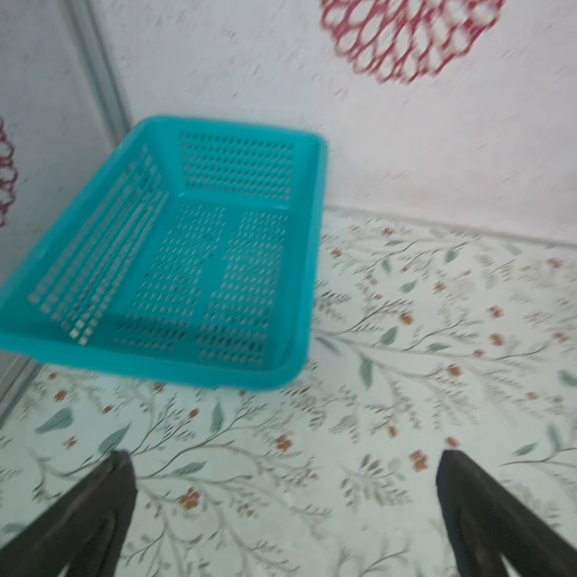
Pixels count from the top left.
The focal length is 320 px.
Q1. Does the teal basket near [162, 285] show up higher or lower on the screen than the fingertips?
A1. In the shot, the teal basket near [162, 285] appears higher than the fingertips.

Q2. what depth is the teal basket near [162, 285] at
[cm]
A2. 40.4 centimetres from the camera.

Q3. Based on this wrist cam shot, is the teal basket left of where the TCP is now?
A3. yes

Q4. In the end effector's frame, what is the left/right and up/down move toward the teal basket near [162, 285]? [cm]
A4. You'd move 16.0 centimetres left and 9.3 centimetres down.

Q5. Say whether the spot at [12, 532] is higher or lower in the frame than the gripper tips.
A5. The spot at [12, 532] is lower in the frame.

